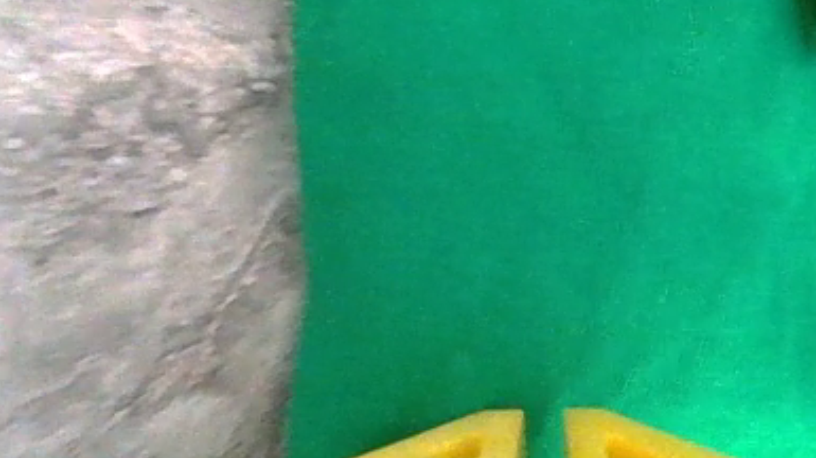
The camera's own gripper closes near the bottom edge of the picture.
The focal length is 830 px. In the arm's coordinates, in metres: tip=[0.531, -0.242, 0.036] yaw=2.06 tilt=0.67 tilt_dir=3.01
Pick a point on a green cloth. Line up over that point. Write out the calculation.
Green cloth: at (602, 183)
Going straight down, the gripper lands at: (511, 436)
Offset right in the picture ≈ 0.012 m
Offset up in the picture ≈ 0.030 m
Picture right, in the arm's axes = (cos(yaw), sin(yaw)) = (cos(2.06), sin(2.06)) = (-0.470, 0.883)
Picture up, in the arm's axes = (-sin(yaw), cos(yaw)) = (-0.883, -0.470)
Move = offset right · picture right + offset up · picture up = 0.012 · (-0.470, 0.883) + 0.030 · (-0.883, -0.470) = (-0.032, -0.004) m
Goal = tip + move = (0.531, -0.242) + (-0.032, -0.004) = (0.499, -0.246) m
Length of the move = √((-0.032)² + (-0.004)²) = 0.032 m
Already lined up (within 0.02 m)? 0.032 ≥ 0.02, so no
